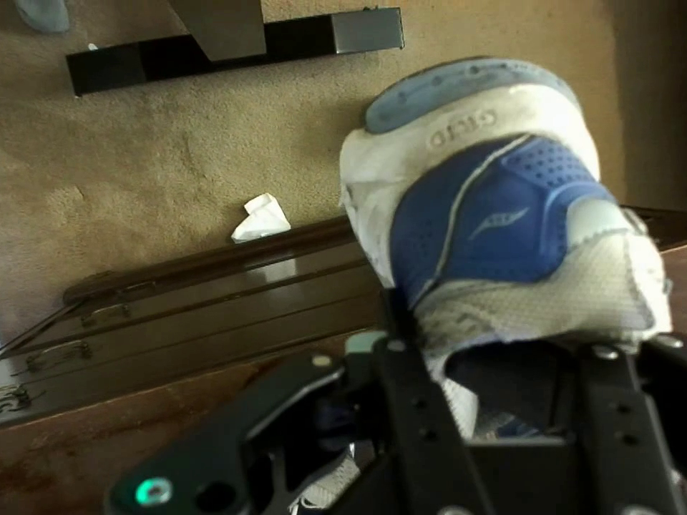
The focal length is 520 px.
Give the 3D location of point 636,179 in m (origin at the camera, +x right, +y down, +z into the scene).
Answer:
(0.692, -0.184, 1.262)

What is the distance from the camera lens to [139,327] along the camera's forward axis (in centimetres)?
67.7

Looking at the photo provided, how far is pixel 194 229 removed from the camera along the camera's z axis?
3.848 ft

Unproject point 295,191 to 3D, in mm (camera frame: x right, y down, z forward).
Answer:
(-108, -150, 1189)

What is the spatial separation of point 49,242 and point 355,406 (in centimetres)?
123.3

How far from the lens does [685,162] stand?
1.266 meters

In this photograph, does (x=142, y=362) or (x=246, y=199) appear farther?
(x=246, y=199)

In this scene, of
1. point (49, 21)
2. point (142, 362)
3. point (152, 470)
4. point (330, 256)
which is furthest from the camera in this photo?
point (49, 21)

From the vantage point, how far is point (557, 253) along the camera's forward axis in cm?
11.8

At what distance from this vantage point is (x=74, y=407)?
0.382 metres

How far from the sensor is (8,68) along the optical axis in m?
1.060

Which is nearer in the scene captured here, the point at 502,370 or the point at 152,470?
the point at 152,470

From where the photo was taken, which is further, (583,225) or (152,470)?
(583,225)

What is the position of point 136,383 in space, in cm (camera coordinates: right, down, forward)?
(-16.3, 9.9, 40.8)

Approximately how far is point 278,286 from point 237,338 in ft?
0.791

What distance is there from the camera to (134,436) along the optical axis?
38.7 cm

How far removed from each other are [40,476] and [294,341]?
213 millimetres

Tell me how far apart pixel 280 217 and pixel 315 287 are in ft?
1.797

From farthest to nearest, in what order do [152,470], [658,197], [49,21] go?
[658,197] > [49,21] > [152,470]

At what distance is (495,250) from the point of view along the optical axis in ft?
0.406

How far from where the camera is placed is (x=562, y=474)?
3.49 inches

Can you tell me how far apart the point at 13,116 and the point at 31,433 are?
942mm

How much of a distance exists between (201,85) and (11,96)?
0.389 m
